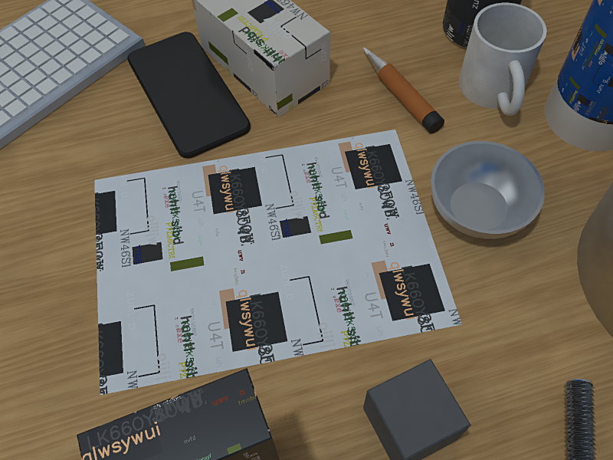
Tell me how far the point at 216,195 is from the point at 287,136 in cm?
9.5

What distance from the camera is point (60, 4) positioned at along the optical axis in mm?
692

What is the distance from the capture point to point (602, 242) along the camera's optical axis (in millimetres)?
483

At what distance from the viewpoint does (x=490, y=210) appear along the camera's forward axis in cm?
56.0

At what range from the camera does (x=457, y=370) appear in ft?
1.61

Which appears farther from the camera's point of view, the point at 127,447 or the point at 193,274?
the point at 193,274

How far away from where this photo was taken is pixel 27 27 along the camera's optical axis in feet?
2.21

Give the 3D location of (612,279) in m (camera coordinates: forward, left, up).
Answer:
(0.473, -0.235, -0.038)

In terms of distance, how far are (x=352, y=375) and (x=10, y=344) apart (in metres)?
0.28

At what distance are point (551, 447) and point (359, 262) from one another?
0.679 feet

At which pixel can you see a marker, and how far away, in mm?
(407, 93), 614 mm

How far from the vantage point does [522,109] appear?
624mm

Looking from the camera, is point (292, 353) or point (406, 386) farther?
point (292, 353)

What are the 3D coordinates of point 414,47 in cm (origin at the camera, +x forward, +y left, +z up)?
(67.0, -11.7, 19.8)

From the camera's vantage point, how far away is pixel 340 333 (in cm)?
50.9

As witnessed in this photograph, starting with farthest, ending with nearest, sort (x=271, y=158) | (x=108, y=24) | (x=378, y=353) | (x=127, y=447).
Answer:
(x=108, y=24), (x=271, y=158), (x=378, y=353), (x=127, y=447)

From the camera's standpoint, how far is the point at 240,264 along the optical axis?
0.54 meters

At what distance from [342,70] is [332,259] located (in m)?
0.23

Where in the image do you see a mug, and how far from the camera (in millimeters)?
(500, 65), 576 millimeters
